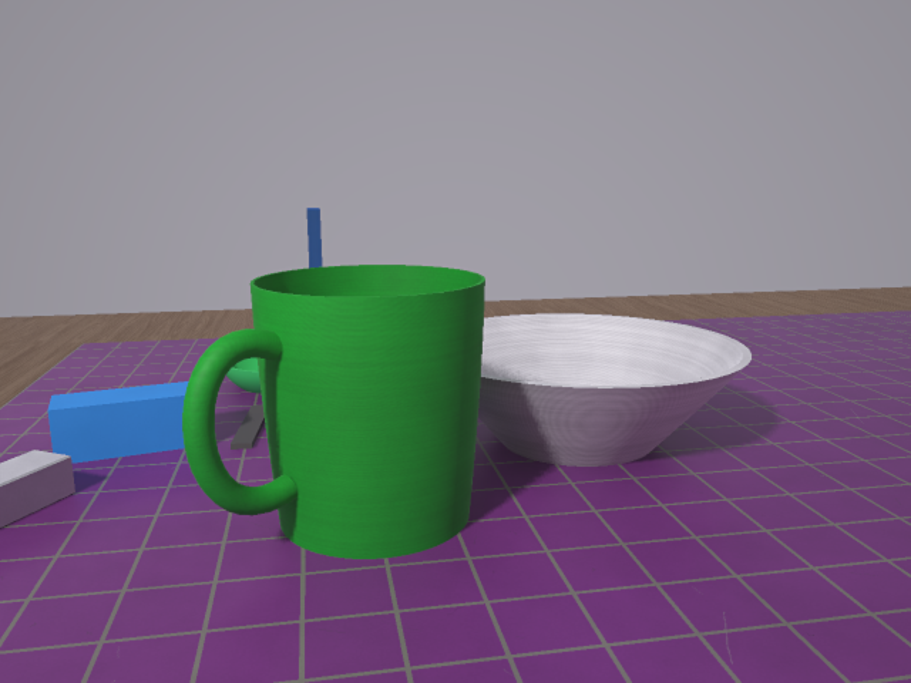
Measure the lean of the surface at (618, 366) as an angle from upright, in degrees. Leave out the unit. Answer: 40
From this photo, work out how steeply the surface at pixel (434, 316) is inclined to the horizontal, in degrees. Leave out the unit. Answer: 89
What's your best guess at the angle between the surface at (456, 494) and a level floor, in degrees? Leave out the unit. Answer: 85
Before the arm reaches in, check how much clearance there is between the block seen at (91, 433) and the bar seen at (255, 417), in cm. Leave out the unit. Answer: 0.9
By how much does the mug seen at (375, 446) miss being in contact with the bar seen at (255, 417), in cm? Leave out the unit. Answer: 6.3
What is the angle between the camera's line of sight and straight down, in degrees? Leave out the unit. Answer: 77
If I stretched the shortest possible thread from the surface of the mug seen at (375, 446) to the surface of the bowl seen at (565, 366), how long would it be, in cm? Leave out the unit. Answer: 0.6
